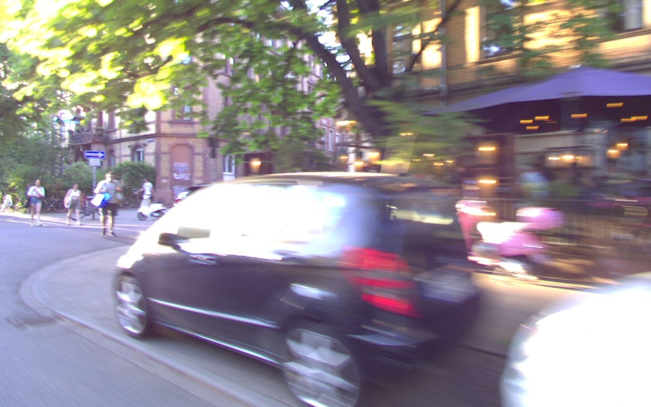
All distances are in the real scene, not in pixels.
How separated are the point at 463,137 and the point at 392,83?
3.95 meters

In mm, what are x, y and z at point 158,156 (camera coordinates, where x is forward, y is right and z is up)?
(28961, -10441, 2872)

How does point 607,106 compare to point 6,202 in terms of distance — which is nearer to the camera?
point 607,106

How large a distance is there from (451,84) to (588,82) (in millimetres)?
7785

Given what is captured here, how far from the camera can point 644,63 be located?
1155 centimetres

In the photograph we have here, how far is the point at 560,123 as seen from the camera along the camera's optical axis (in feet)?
38.0

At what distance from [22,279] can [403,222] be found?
6857mm

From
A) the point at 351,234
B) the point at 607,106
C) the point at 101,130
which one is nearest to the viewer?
the point at 351,234

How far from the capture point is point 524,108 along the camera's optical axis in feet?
32.6

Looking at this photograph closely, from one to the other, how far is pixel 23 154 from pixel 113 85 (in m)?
25.9

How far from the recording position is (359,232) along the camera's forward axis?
459 centimetres

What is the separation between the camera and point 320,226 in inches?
197

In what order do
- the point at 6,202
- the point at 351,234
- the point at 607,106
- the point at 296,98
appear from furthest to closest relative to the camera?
the point at 6,202 > the point at 296,98 > the point at 607,106 > the point at 351,234

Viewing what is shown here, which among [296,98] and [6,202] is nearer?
[296,98]

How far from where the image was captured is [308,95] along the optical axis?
14548mm

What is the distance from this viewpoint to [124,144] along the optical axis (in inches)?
1257

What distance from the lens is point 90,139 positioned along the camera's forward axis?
34.3m

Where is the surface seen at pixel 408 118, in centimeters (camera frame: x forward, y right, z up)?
(847, 156, 154)

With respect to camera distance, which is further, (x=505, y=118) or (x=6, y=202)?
(x=6, y=202)

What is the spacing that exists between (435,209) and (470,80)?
1305cm

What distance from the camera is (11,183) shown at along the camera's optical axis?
23695 mm

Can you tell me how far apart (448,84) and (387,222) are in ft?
40.7

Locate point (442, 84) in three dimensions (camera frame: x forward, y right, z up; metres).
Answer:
(15.51, 4.02, 3.98)
